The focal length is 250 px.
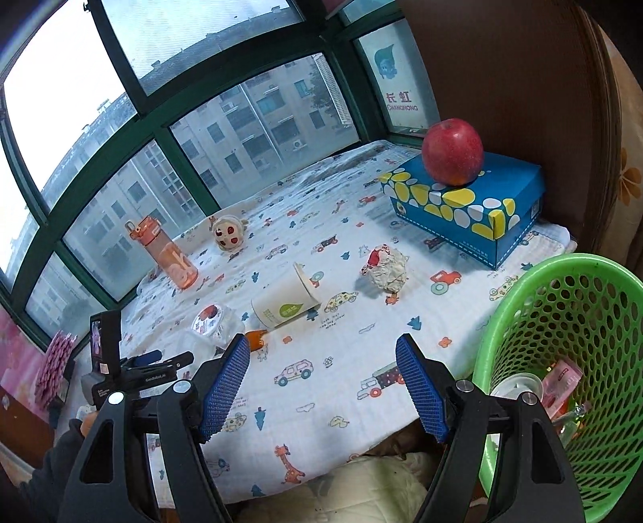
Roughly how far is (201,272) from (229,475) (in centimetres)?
52.0

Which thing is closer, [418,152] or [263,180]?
[418,152]

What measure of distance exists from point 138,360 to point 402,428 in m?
0.39

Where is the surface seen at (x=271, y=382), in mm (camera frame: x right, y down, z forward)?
(-63, 139, 292)

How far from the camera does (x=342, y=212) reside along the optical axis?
519 millimetres

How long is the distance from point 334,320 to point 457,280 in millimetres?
170

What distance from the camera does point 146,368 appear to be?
9.21 inches

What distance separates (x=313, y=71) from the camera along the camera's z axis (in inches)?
24.55

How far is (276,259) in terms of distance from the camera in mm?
495

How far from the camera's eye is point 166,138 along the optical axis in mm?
566

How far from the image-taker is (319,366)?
0.928 ft

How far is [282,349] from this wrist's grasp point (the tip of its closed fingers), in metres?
0.21

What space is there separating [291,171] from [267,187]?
104 mm

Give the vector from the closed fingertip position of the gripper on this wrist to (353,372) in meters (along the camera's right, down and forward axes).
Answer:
(0.035, 0.072, 0.127)

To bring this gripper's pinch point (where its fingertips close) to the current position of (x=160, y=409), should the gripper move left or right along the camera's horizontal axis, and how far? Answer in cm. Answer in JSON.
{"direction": "left", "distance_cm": 5.3}

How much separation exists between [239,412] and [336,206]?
458 mm

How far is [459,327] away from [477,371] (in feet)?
0.29

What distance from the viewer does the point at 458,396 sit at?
6.8cm

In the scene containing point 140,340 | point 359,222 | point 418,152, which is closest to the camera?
point 359,222

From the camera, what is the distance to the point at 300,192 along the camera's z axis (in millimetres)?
708

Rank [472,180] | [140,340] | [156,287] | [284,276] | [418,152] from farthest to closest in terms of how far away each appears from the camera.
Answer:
[156,287] → [418,152] → [140,340] → [284,276] → [472,180]

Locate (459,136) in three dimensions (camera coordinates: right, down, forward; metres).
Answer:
(0.163, -0.162, 0.225)

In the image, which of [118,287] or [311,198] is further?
[118,287]

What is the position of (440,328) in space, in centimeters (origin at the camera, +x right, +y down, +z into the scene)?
(13.1, 5.9, 24.5)

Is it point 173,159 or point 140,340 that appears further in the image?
point 173,159

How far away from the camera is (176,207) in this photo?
0.72m

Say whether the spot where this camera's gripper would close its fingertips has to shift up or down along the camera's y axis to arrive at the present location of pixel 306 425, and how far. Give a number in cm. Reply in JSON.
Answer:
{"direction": "down", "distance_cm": 12.6}
